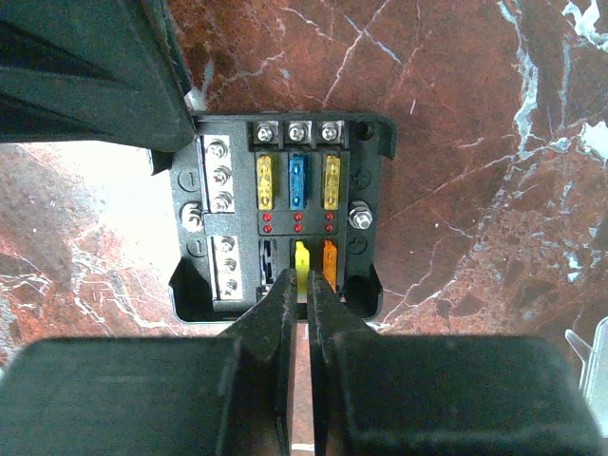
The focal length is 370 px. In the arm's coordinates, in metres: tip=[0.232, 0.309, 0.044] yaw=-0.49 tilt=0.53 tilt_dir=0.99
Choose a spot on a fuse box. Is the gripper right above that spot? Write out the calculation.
Fuse box: at (277, 189)
Going straight down, the gripper lands at: (292, 266)
Offset right in the image ≈ -0.005 m
Offset up in the image ≈ 0.033 m
Image right, in the arm's axes = (cos(yaw), sin(yaw)) = (cos(-0.49), sin(-0.49)) = (0.882, -0.471)
Image up, in the arm's axes = (-sin(yaw), cos(yaw)) = (0.471, 0.882)
Move = offset right × image right + offset up × image up = -0.005 × (0.882, -0.471) + 0.033 × (0.471, 0.882) = (0.011, 0.031) m
Goal = tip + move = (0.232, 0.309) + (0.011, 0.031) = (0.243, 0.340) m
Length of the move = √(0.011² + 0.031²) = 0.033 m
Lined up (within 0.02 m)? 0.033 ≥ 0.02, so no
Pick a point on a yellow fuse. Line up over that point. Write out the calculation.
Yellow fuse: at (332, 161)
Going straight down, the gripper lands at: (292, 266)
Offset right in the image ≈ 0.016 m
Offset up in the image ≈ 0.045 m
Image right, in the arm's axes = (cos(yaw), sin(yaw)) = (cos(-0.49), sin(-0.49)) = (0.882, -0.471)
Image up, in the arm's axes = (-sin(yaw), cos(yaw)) = (0.471, 0.882)
Move = offset right × image right + offset up × image up = 0.016 × (0.882, -0.471) + 0.045 × (0.471, 0.882) = (0.035, 0.032) m
Goal = tip + move = (0.232, 0.309) + (0.035, 0.032) = (0.267, 0.341) m
Length of the move = √(0.035² + 0.032²) = 0.047 m
Lined up already (within 0.02 m)? 0.047 ≥ 0.02, so no
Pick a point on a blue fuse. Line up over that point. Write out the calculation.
Blue fuse: at (296, 161)
Going straight down, the gripper lands at: (292, 266)
Offset right in the image ≈ 0.002 m
Offset up in the image ≈ 0.044 m
Image right, in the arm's axes = (cos(yaw), sin(yaw)) = (cos(-0.49), sin(-0.49)) = (0.882, -0.471)
Image up, in the arm's axes = (-sin(yaw), cos(yaw)) = (0.471, 0.882)
Move = offset right × image right + offset up × image up = 0.002 × (0.882, -0.471) + 0.044 × (0.471, 0.882) = (0.022, 0.038) m
Goal = tip + move = (0.232, 0.309) + (0.022, 0.038) = (0.254, 0.347) m
Length of the move = √(0.022² + 0.038²) = 0.044 m
Lined up already (within 0.02 m)? 0.044 ≥ 0.02, so no
